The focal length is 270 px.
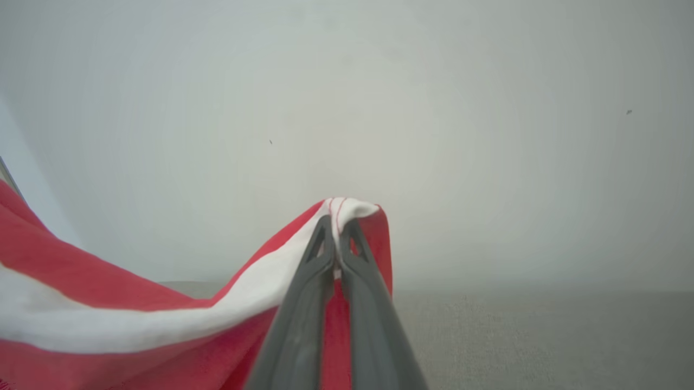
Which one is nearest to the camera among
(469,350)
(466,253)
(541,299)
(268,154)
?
(469,350)

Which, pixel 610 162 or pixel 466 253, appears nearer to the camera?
pixel 610 162

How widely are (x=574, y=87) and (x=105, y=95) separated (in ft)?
3.314

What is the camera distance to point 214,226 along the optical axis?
0.703 metres

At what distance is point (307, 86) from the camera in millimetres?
485

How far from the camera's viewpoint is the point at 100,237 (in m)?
0.921

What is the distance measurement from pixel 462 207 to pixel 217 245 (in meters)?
0.631

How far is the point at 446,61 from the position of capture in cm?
40.0

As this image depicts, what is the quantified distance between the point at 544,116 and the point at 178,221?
0.877 metres

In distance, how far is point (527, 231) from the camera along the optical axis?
455mm

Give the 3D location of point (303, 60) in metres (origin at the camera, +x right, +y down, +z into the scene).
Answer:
(-0.082, -0.279, 0.468)

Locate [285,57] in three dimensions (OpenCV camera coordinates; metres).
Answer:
(-0.117, -0.290, 0.477)

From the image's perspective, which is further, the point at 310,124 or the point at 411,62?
the point at 310,124

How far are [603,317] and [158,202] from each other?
0.971 m

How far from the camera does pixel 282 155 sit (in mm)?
557

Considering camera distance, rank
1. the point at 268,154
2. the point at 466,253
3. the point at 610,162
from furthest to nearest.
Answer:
the point at 268,154, the point at 466,253, the point at 610,162

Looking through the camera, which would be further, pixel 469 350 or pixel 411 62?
pixel 411 62

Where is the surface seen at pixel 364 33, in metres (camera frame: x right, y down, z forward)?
(0.025, -0.295, 0.419)

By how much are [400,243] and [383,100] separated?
0.903 feet

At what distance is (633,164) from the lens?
37.0 cm

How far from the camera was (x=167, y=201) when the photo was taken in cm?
73.0

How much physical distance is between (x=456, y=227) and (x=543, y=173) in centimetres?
16.2

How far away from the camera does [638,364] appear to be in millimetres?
228
